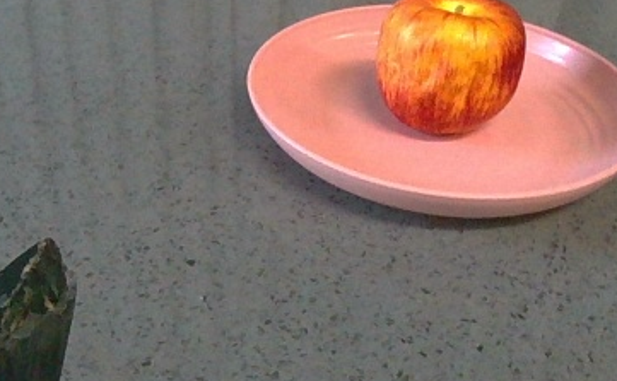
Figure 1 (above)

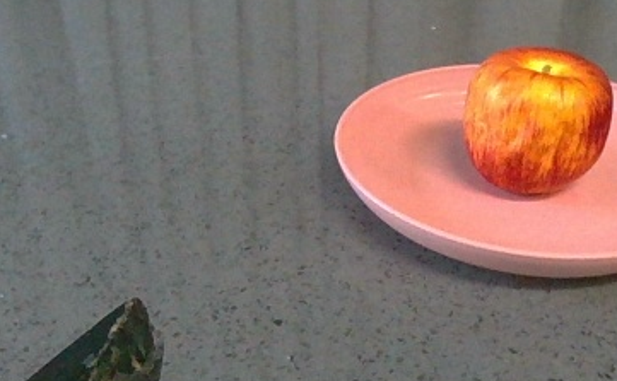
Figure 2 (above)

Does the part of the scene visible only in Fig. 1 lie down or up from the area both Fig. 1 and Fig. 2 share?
down
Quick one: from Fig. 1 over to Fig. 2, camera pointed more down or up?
up
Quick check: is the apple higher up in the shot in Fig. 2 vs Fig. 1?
no
